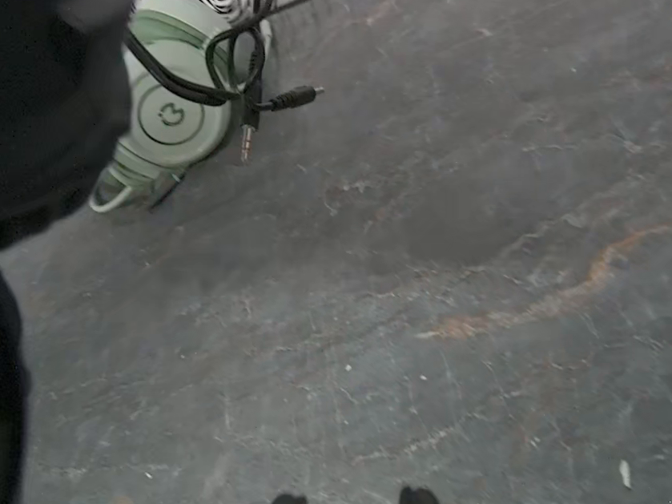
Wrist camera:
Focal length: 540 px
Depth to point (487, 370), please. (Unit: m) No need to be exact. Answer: 0.27
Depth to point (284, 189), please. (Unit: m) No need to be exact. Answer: 0.41
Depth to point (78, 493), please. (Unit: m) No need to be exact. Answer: 0.38
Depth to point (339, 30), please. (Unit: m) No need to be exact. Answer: 0.47
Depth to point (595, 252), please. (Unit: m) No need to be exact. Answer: 0.26
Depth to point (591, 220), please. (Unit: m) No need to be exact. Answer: 0.27
